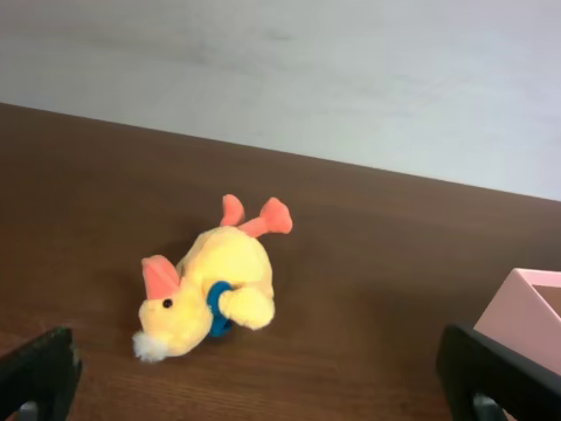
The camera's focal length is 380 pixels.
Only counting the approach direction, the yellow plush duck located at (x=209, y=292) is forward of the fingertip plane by 0.14 m.
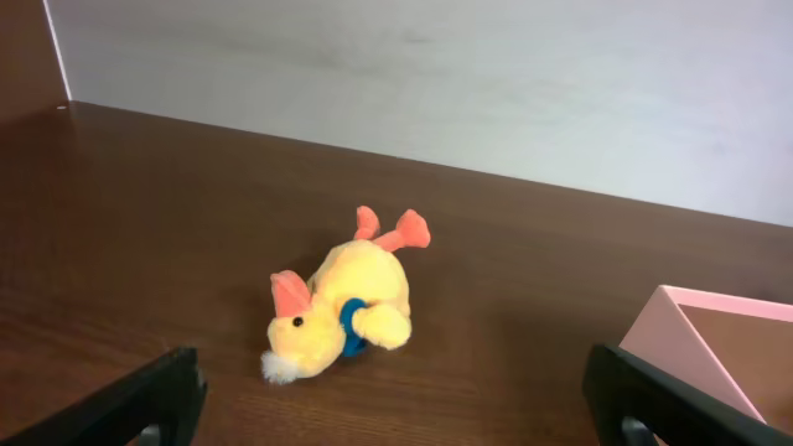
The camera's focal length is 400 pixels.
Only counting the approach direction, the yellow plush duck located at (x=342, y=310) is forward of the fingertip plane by 0.15 m.
